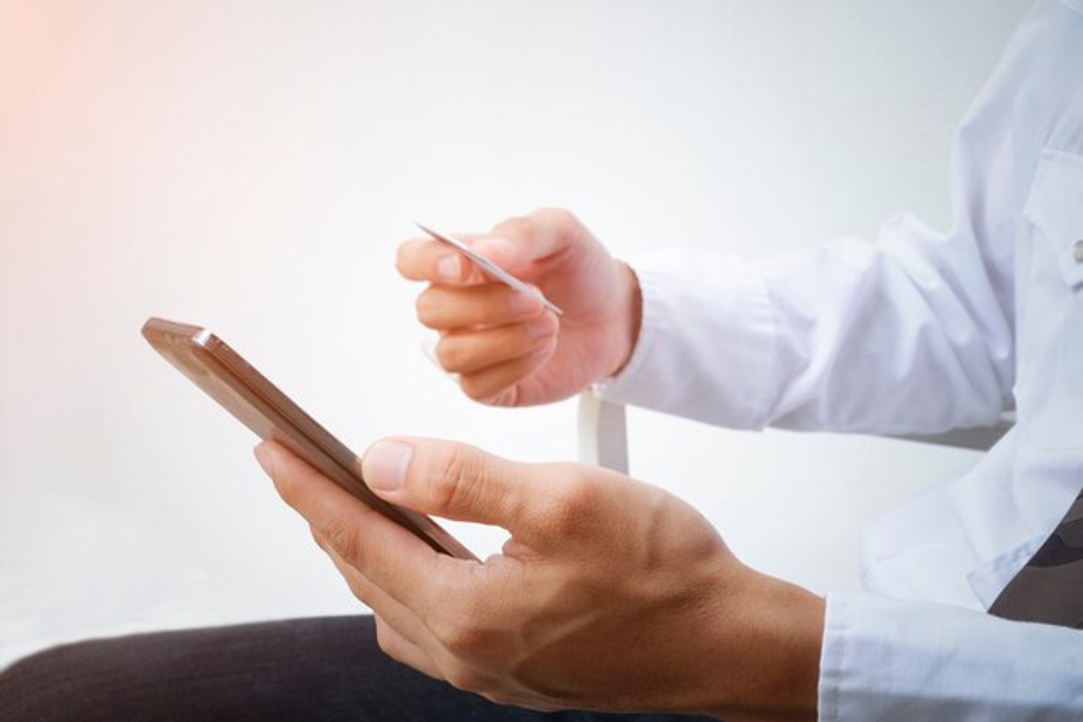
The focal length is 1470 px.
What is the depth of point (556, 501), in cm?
54.4
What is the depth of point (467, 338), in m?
0.739
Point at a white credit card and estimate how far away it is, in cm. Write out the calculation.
Pixel: (492, 269)
Endpoints: (416, 222), (563, 312)
Size in pixels = sqrt((563 - 416)**2 + (312 - 222)**2) = 172 px
Real size ~ 7.7 cm
Distance = focal length * real size / size in pixels = 1470 * 7.7 / 172 = 65.8 cm
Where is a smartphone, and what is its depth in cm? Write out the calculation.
Pixel: (279, 419)
Endpoints: (147, 319), (476, 558)
Size in pixels = sqrt((476 - 147)**2 + (558 - 319)**2) = 407 px
Real size ~ 14.8 cm
Distance = focal length * real size / size in pixels = 1470 * 14.8 / 407 = 53.5 cm
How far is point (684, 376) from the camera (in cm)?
81.9
